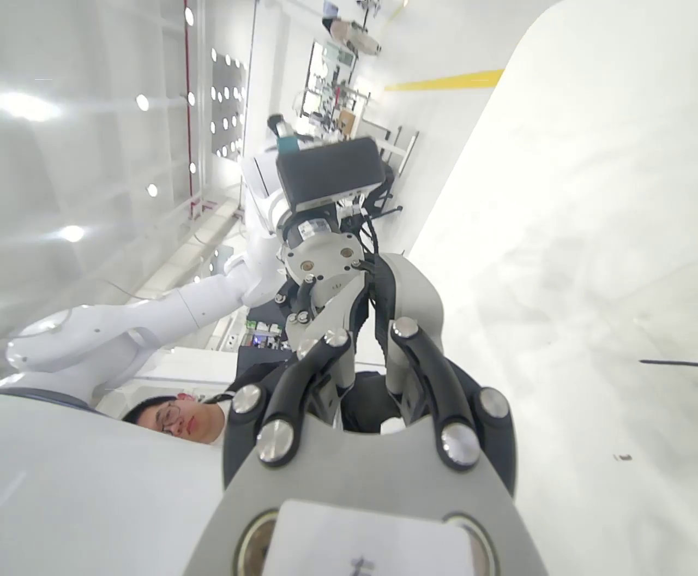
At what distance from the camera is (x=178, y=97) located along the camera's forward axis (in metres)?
5.20

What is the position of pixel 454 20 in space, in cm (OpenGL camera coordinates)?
(80.0, 235.9, -230.7)

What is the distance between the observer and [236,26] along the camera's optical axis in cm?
502.9

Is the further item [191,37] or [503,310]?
[191,37]

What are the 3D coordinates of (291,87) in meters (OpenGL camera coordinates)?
(-1.809, 4.178, -5.582)

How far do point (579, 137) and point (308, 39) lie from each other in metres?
7.03

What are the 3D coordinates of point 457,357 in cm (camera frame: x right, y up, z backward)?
(13.6, -13.8, -37.7)

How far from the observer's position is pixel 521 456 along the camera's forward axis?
0.26 m

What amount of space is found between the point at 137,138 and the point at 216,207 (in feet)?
6.98

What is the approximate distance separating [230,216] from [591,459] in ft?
24.38

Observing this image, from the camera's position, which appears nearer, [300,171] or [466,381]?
[466,381]

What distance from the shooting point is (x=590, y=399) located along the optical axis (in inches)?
8.61

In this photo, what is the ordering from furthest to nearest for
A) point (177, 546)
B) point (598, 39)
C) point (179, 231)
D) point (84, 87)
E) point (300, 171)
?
point (179, 231) → point (84, 87) → point (598, 39) → point (177, 546) → point (300, 171)

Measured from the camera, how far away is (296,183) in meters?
0.14

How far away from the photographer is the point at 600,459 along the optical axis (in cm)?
20.3

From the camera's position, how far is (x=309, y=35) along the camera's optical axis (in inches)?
203.93

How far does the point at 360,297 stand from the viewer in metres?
0.11

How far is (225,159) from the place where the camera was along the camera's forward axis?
20.281ft

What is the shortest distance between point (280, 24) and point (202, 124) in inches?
109.12

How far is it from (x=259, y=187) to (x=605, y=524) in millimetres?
443

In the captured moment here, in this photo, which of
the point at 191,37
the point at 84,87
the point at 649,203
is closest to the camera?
the point at 649,203

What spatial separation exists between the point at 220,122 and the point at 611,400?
7.69m

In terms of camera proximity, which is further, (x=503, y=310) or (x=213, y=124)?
(x=213, y=124)
